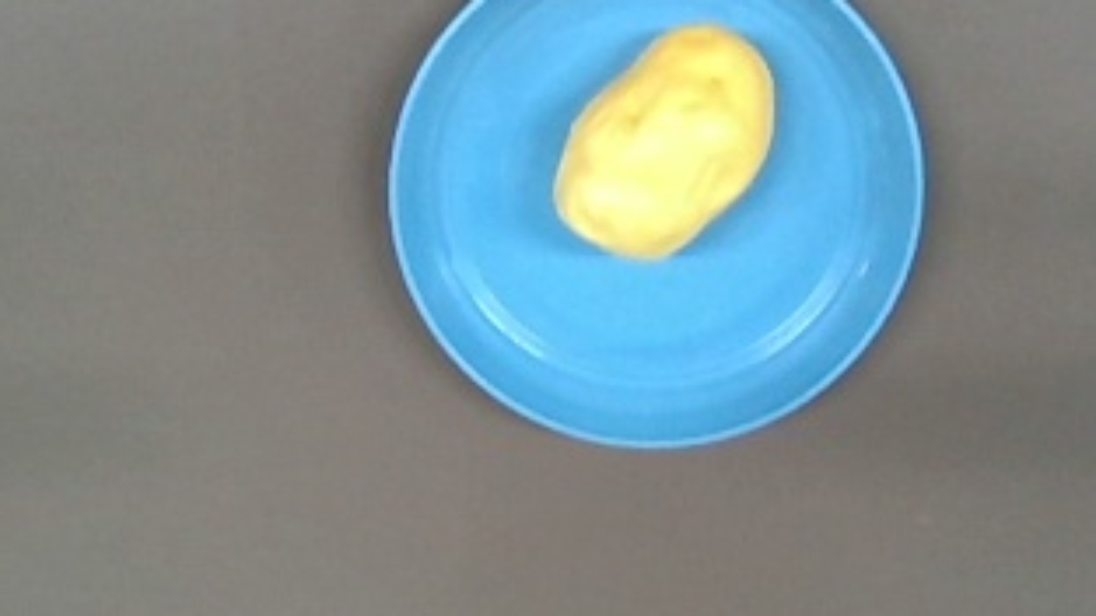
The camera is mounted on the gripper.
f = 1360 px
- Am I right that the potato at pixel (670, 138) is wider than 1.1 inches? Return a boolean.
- true
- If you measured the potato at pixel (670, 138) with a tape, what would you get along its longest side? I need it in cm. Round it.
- Somewhere around 9 centimetres.
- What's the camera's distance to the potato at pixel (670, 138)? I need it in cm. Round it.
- 48 centimetres or so.
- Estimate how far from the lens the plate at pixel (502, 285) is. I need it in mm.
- It's roughly 536 millimetres from the lens.
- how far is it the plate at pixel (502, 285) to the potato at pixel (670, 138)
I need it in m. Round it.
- roughly 0.10 metres
